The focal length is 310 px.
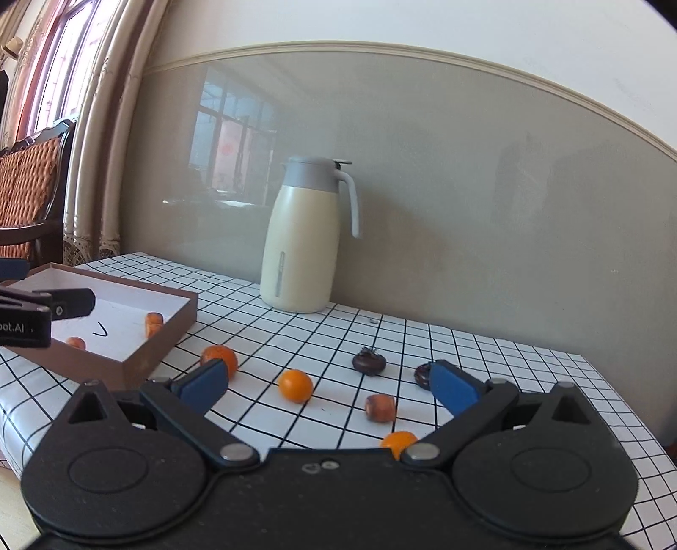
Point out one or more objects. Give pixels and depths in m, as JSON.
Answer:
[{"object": "checked cloth", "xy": [486, 350], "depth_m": 0.515}]

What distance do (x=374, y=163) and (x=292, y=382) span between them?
0.461 m

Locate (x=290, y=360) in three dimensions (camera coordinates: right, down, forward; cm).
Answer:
(-5.3, 9.5, 40.1)

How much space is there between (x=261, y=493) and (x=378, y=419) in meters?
0.274

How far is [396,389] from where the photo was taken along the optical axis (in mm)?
371

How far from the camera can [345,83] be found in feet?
1.863

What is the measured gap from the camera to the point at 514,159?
1.695 ft

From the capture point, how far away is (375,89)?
21.89 inches

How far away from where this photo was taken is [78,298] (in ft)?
0.508

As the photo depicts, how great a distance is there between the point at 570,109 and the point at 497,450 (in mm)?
750

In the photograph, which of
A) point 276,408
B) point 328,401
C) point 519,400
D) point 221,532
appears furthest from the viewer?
point 328,401

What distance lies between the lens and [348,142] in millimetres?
595

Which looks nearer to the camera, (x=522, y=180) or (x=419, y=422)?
(x=419, y=422)

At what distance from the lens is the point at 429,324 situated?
0.606 metres

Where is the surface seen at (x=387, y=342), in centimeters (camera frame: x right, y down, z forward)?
(9.1, 8.9, 50.2)

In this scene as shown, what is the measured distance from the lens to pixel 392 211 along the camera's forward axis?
604 mm

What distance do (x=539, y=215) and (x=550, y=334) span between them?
25.6cm

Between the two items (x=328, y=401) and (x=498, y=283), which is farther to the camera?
(x=498, y=283)
